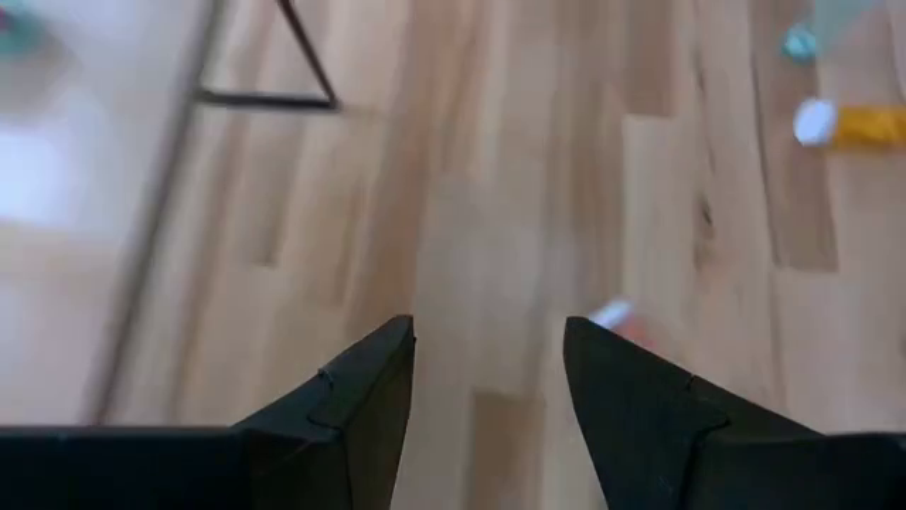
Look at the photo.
1. What forward distance along the gripper's axis separates the fingertips from the white cap at <816, 114>?
About 20.6 cm.
2. Tell me the horizontal and vertical moves to align the end effector with the white cap at <816, 114>.
21.7 cm to the right, 4.4 cm up.
